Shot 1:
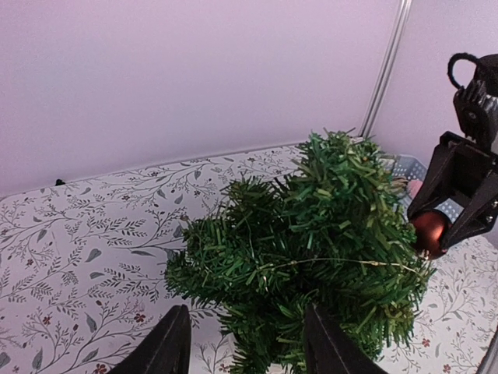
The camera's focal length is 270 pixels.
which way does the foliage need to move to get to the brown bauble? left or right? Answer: right
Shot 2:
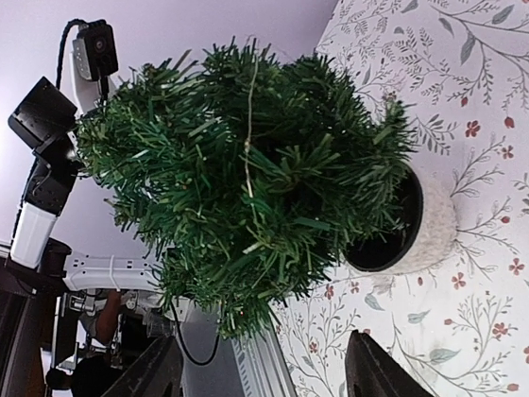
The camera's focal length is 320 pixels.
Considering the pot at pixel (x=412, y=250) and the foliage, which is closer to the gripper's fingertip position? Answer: foliage
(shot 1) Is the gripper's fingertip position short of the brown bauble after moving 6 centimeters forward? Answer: Yes.
